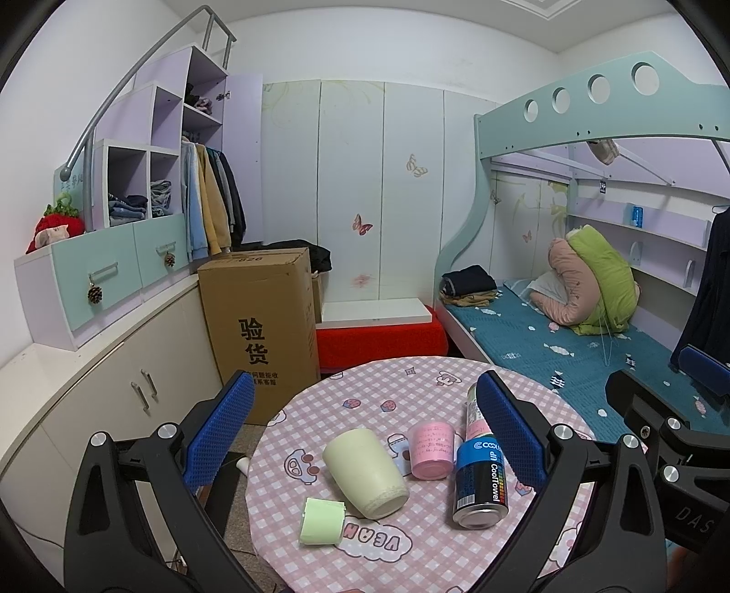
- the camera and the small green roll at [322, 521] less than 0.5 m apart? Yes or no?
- yes
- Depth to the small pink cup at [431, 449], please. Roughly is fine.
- 0.31 m
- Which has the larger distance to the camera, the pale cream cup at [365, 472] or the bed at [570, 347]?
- the bed
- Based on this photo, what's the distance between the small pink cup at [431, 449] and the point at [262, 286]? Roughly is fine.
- 0.89 m
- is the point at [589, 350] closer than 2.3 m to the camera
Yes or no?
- yes
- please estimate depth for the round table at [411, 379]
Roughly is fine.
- 0.55 m
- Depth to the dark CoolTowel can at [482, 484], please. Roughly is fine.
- 0.24 m
